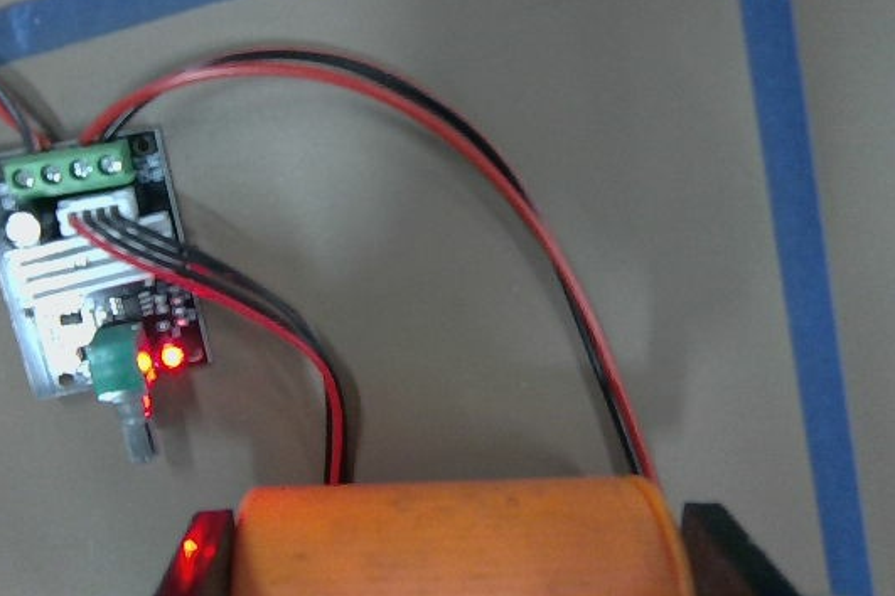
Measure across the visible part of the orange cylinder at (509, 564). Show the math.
Physical size ≈ 7.3 cm
Edges: (233, 564), (686, 564)
Size in the image = 686 - 233 = 453 px
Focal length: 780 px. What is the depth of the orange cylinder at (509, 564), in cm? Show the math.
Distance = focal length * physical size / size in the image = 780 * 7.3 / 453 = 12.6 cm
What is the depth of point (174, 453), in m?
0.171
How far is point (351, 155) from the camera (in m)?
0.157
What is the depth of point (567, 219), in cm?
16.1
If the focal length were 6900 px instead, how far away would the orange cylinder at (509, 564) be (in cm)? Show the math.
Distance = focal length * physical size / size in the image = 6900 * 7.3 / 453 = 111.2 cm
